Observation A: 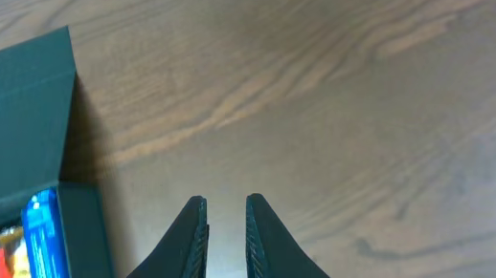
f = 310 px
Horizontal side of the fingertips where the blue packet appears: left
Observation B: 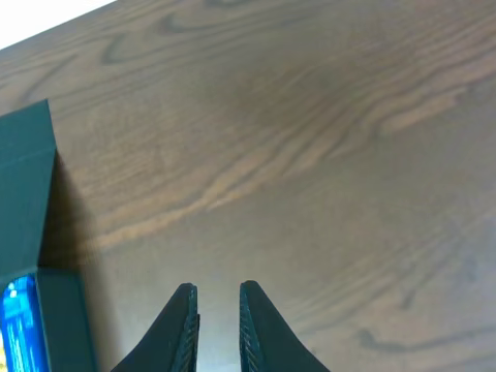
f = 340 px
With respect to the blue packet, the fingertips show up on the right side of the frame.
